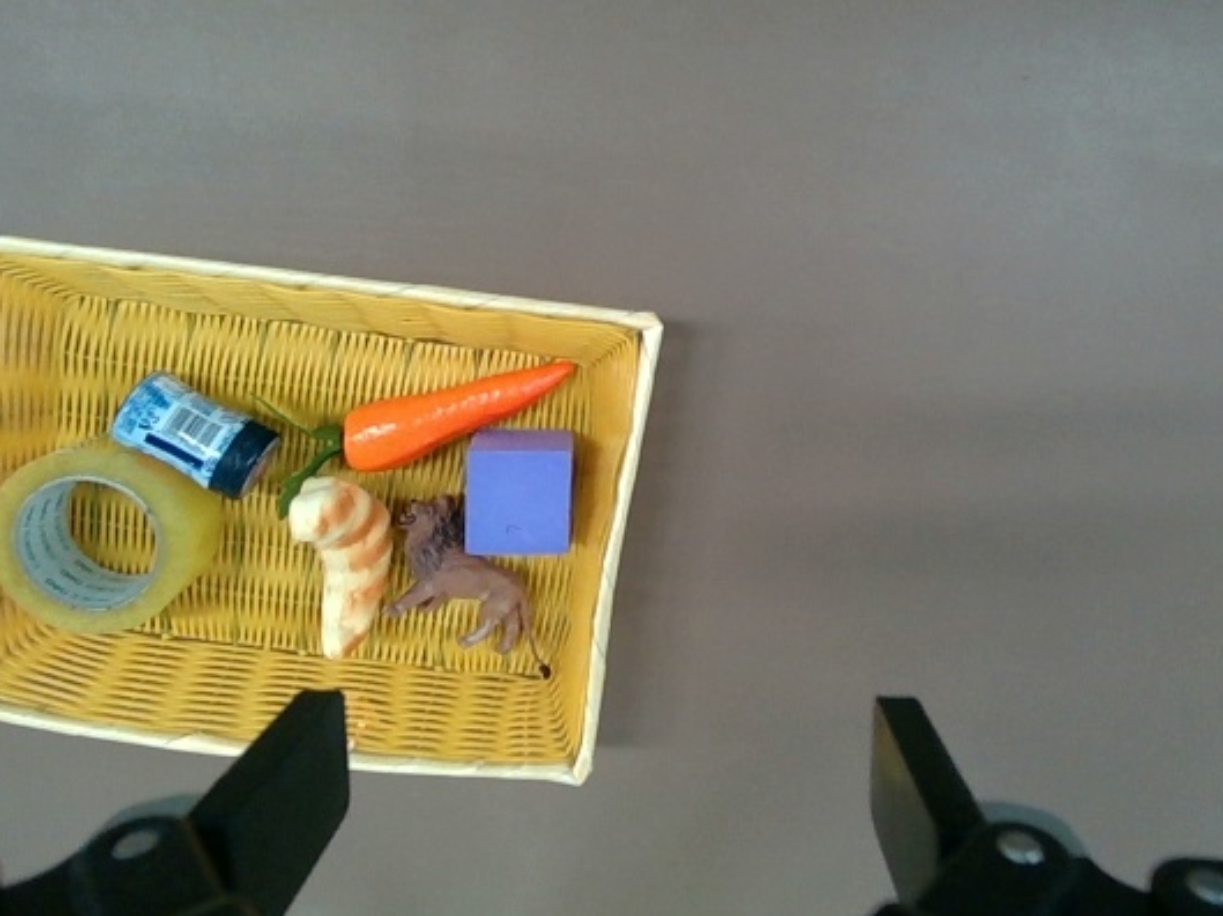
### Laying a cloth over one half of the frame, right or left, which half leaves the tape covered?
left

### Which side border of the image, right or left, has more space between it and the tape?
right

